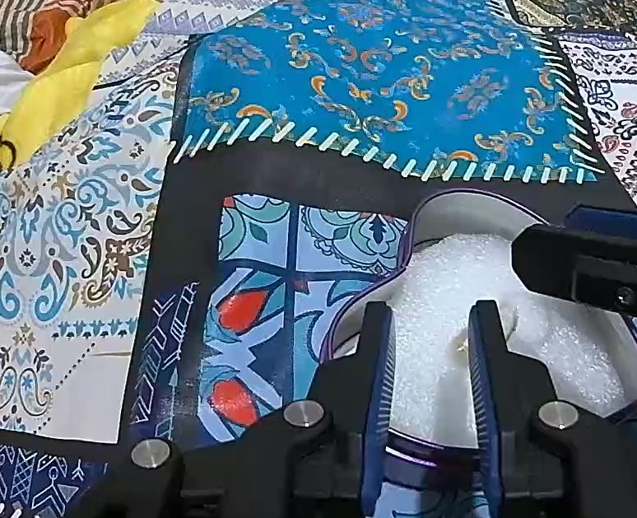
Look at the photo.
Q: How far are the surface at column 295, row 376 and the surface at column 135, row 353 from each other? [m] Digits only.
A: 0.063
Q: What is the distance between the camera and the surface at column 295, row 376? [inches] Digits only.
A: 6.5
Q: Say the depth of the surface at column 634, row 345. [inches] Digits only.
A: 5.5
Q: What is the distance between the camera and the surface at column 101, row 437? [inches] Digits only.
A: 6.5
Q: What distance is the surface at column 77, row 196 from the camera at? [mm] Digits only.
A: 215
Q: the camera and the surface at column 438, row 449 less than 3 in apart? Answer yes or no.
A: No.
